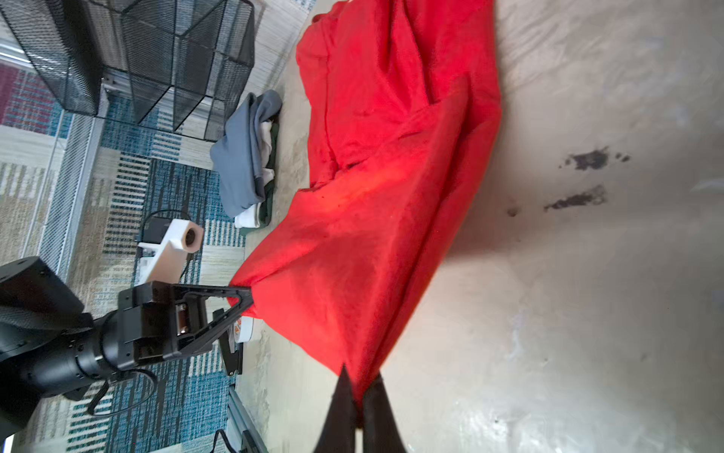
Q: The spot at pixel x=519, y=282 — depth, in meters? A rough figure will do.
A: About 0.14 m.
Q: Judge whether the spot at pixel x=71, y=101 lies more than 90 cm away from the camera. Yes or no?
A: no
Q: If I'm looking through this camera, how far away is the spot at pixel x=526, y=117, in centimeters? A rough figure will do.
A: It's 14 cm away.
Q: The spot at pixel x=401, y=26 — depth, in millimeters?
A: 205 mm from the camera.
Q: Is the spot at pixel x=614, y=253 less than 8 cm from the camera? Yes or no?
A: no
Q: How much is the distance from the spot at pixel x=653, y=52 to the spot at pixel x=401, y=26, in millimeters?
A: I'd say 157 mm.
